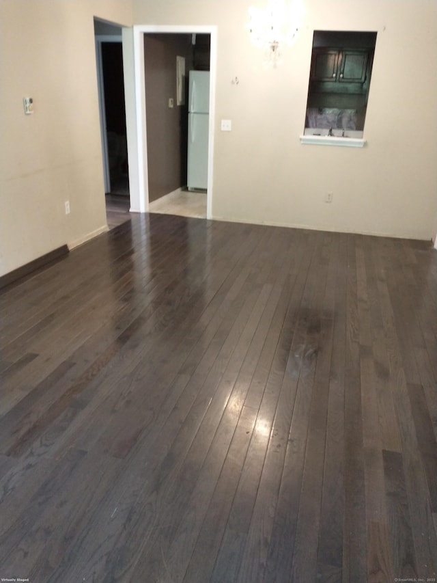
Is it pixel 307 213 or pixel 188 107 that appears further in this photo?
pixel 188 107

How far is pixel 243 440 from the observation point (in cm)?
189

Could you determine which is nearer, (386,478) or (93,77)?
(386,478)

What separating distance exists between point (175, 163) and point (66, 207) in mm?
2723

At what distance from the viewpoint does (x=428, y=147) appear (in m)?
4.50

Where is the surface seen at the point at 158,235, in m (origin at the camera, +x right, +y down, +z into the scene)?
(-0.66, -0.61, 4.68)

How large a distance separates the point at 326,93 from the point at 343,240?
2752 mm

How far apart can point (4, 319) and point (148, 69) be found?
3.65 m

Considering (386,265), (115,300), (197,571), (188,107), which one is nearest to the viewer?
(197,571)

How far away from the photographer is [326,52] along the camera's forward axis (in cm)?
580

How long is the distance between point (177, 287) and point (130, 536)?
6.96ft

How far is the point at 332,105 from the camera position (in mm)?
6246

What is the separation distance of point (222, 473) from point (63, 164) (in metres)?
3.23

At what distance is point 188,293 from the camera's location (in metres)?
3.30

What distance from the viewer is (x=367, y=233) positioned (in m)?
4.97

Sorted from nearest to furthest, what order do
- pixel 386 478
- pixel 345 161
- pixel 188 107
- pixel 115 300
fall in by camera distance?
pixel 386 478
pixel 115 300
pixel 345 161
pixel 188 107

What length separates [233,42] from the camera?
455 cm

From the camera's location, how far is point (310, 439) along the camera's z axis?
1921mm

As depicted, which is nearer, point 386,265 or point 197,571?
point 197,571

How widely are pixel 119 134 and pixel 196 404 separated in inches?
203

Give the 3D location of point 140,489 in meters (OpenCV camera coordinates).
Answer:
(-0.30, 0.76, 1.64)

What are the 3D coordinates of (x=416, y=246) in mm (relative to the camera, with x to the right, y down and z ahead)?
(2137, -487, 4633)

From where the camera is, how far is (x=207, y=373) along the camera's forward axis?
2348 mm
